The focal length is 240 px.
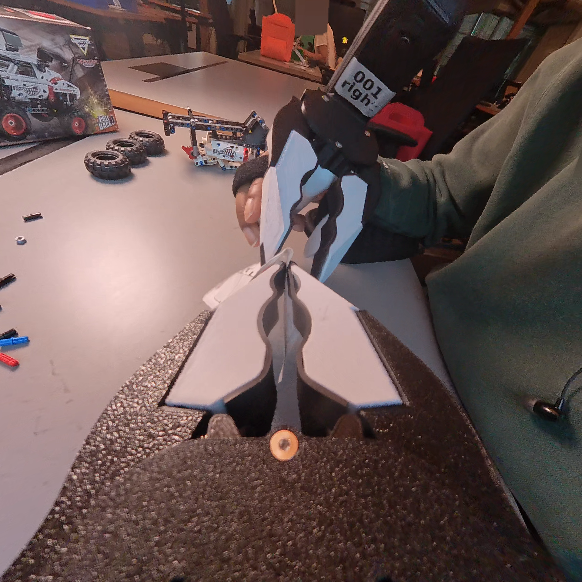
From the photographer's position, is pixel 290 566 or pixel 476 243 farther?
pixel 476 243

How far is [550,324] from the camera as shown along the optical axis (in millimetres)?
183

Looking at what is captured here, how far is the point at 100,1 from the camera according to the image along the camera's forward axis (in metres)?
2.053

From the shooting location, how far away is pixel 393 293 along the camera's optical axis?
0.319 metres

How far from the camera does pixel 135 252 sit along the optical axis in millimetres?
277

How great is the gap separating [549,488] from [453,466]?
0.203 meters

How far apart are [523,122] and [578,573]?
368 mm

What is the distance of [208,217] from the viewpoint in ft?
1.152

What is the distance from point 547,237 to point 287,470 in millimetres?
266

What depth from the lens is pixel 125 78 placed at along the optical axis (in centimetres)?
62.9

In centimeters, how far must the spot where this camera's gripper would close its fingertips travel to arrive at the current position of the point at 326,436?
13.2

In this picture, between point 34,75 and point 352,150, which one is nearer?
point 352,150

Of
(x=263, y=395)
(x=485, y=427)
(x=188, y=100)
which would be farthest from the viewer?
(x=188, y=100)

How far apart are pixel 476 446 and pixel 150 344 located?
22.3cm

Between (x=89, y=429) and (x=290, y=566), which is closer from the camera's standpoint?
(x=290, y=566)

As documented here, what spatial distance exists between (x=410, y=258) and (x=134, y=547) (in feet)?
1.371

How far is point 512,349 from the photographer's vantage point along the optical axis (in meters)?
0.203

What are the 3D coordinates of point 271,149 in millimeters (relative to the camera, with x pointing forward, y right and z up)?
(156, -12, 91)

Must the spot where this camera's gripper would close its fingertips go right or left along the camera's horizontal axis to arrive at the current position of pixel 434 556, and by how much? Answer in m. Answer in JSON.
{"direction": "right", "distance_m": 0.023}

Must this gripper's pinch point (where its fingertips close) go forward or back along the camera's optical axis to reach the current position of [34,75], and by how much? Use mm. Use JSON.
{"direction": "forward", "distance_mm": 204}

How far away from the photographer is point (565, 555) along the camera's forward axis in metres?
0.154

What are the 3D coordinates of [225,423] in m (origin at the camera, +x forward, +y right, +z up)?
(0.059, -0.016, -0.032)

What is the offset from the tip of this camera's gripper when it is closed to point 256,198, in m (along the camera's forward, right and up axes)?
(0.032, -0.026, 0.055)

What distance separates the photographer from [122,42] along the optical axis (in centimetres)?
264.8

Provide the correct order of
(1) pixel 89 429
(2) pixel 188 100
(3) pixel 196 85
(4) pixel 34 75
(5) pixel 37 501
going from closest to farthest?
(5) pixel 37 501 → (1) pixel 89 429 → (4) pixel 34 75 → (2) pixel 188 100 → (3) pixel 196 85

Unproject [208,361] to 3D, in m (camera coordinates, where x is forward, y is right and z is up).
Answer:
(0.075, -0.026, -0.022)

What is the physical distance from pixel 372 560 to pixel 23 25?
24.36 inches
